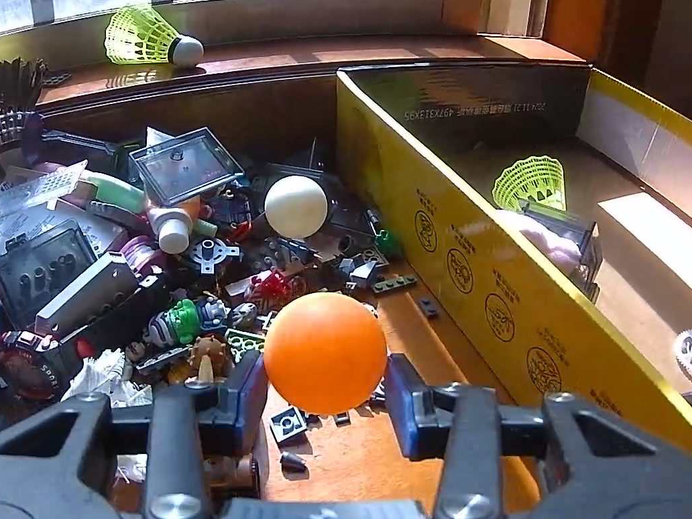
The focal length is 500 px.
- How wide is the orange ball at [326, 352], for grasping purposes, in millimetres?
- 35 millimetres
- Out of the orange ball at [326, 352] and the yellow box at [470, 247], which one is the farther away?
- The yellow box
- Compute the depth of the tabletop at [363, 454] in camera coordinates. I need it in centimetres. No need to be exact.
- 23 centimetres
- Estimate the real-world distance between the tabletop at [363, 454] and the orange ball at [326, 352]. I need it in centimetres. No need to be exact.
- 12 centimetres
